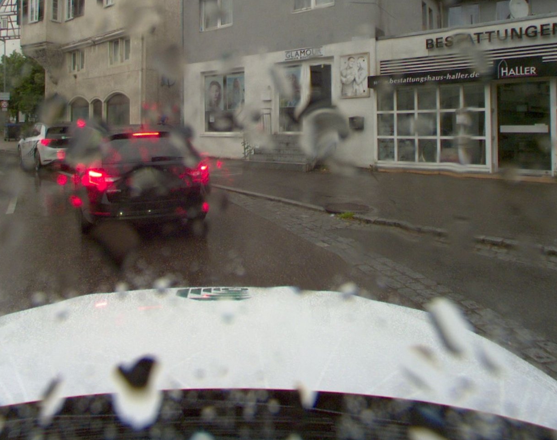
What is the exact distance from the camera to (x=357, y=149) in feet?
43.4

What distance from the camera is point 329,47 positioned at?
42.9ft

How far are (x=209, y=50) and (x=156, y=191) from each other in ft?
38.4

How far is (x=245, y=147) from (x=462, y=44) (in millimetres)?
7296

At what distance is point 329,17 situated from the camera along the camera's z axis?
12.9 metres

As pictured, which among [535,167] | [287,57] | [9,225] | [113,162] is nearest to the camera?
[113,162]

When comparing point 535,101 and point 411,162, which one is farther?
point 535,101

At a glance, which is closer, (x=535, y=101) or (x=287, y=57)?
(x=287, y=57)

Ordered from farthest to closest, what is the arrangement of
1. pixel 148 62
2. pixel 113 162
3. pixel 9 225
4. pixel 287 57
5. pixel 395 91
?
pixel 148 62, pixel 287 57, pixel 395 91, pixel 9 225, pixel 113 162

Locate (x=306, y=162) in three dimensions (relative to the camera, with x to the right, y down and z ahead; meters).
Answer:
(0.70, -1.54, 12.26)

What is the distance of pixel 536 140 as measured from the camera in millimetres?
15306

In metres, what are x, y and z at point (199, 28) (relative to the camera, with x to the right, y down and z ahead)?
(-2.96, -7.11, 15.68)

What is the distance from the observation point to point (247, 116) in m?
15.1

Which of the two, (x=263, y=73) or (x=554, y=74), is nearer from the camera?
(x=554, y=74)

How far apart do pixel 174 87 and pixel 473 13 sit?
13327 mm

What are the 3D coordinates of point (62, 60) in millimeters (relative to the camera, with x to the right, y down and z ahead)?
(-11917, -8458, 21848)

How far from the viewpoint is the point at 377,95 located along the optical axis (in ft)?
41.2

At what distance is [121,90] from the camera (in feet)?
62.4

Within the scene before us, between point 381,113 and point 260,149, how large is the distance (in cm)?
363

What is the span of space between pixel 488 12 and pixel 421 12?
4398 mm

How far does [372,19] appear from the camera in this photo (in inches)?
483

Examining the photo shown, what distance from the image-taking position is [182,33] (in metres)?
15.7

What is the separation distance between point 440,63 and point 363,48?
6.83 ft
